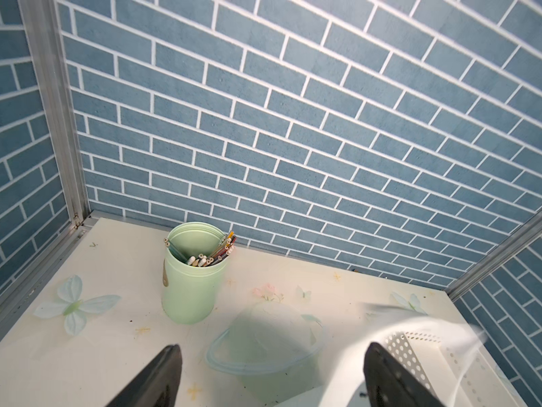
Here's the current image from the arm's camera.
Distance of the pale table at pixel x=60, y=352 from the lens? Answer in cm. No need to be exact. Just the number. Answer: 34
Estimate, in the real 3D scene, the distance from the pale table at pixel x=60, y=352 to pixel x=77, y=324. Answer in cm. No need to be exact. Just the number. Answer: 4
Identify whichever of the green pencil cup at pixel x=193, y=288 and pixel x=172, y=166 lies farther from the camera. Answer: pixel x=172, y=166
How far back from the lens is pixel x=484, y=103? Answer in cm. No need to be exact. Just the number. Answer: 49
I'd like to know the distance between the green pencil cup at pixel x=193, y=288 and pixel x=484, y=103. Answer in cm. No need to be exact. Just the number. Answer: 67
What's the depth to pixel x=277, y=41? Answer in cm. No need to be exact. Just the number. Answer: 40
